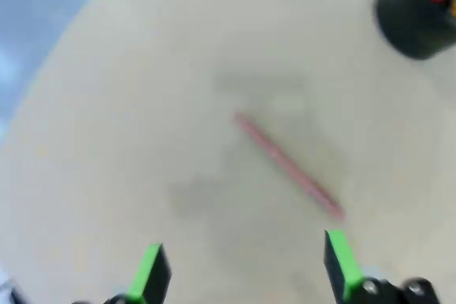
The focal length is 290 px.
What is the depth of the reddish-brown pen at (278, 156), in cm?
27.6
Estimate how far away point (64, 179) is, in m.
0.297
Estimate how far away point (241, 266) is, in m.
0.285
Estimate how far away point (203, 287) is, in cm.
29.5
